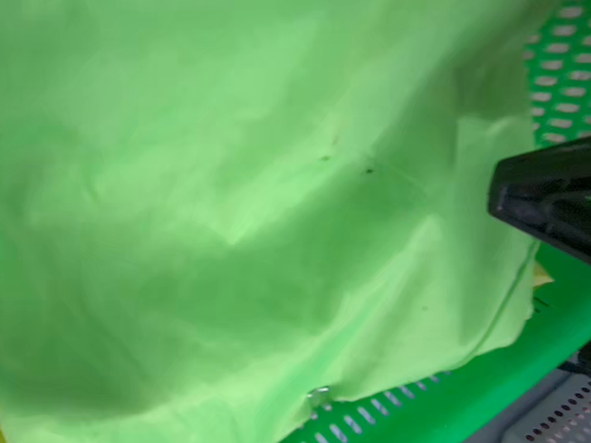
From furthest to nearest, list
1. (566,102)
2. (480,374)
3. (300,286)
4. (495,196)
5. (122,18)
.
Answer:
(566,102), (480,374), (495,196), (300,286), (122,18)

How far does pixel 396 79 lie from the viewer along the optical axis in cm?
13.1

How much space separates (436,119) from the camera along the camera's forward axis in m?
0.148

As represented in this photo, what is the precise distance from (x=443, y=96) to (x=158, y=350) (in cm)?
11.6

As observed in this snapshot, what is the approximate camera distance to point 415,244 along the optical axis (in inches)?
5.76

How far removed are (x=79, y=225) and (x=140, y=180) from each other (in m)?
0.017

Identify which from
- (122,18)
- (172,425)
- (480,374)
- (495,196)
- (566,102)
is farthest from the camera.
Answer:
(566,102)

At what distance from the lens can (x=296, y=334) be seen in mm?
126

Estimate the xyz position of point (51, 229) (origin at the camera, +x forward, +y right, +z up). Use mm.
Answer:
(80, -54, -1)

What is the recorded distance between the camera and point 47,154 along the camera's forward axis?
0.250 ft

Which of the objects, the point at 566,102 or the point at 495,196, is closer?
the point at 495,196

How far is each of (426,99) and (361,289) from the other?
59 millimetres

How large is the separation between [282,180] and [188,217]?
31 mm

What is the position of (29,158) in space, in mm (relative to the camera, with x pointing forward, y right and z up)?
(74, -55, 13)

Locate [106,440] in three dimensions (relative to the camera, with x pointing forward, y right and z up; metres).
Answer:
(0.096, -0.050, -0.055)

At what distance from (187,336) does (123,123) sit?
5.5 centimetres

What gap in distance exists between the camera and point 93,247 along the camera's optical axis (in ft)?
0.287

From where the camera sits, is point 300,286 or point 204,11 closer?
point 204,11

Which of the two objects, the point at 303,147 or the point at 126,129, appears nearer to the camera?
the point at 126,129

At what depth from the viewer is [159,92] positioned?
8.4cm

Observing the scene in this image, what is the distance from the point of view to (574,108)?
23.4cm

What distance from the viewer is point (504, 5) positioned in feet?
0.516

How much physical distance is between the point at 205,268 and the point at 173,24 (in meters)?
0.057
